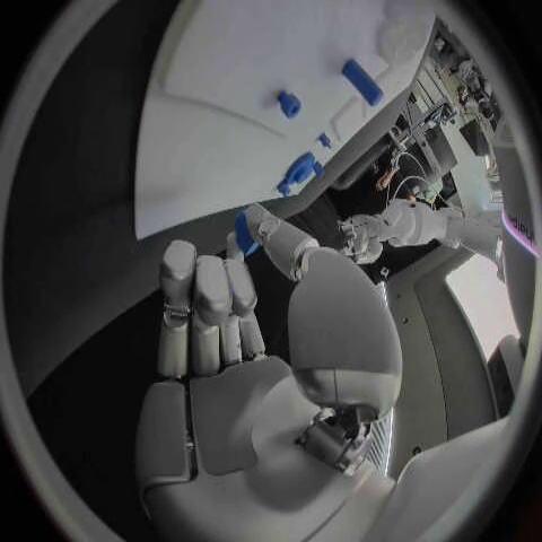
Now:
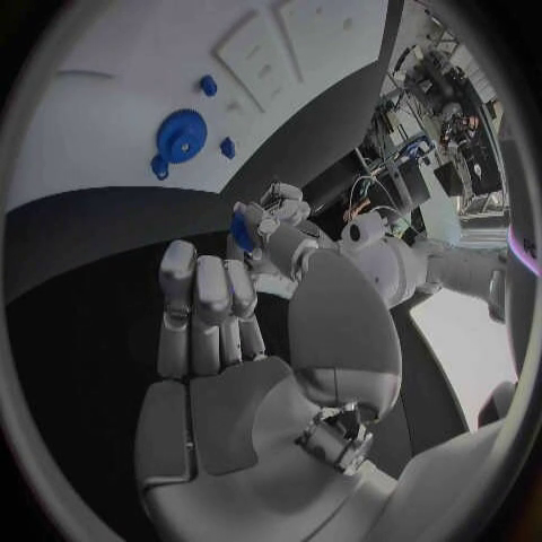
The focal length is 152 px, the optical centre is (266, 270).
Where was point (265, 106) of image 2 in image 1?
[342, 138]
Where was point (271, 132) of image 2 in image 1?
[338, 148]
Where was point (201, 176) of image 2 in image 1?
[293, 185]
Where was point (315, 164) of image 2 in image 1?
[357, 153]
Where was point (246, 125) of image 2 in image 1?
[328, 150]
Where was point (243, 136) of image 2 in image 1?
[324, 155]
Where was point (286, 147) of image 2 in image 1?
[343, 152]
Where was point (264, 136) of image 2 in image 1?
[334, 151]
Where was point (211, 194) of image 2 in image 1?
[291, 194]
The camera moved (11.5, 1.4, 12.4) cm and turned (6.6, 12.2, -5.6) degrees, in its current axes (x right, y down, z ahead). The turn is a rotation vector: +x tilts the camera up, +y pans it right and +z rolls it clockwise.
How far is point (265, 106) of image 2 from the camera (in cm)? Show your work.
Same point in image 1: (342, 138)
Lens distortion: too large to triangulate
Estimated depth ≈ 16.4 cm
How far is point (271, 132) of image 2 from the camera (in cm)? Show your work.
Same point in image 1: (338, 148)
Lens distortion: too large to triangulate
Estimated depth ≈ 22.7 cm
